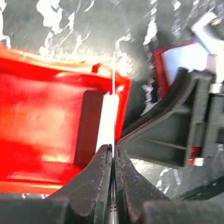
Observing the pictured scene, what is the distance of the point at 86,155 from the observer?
1.014 feet

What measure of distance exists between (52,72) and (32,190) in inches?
4.42

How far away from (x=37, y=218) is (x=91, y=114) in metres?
0.272

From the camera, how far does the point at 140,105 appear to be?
1.139ft

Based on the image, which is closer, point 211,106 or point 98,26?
point 211,106

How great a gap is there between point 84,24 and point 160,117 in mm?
137

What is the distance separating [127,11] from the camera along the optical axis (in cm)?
33.0

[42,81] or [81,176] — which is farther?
[42,81]

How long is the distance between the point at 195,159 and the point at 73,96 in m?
0.151

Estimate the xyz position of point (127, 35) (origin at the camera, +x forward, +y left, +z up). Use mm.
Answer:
(333, -19, 93)

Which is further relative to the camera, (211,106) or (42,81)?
(42,81)

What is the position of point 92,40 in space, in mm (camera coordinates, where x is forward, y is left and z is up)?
(319, 22, 82)

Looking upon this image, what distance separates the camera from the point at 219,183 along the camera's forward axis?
400mm

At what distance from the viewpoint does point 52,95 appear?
0.307 metres

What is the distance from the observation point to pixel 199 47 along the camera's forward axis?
0.359 metres

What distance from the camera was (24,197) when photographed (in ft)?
1.005

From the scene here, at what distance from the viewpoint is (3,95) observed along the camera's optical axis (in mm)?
290
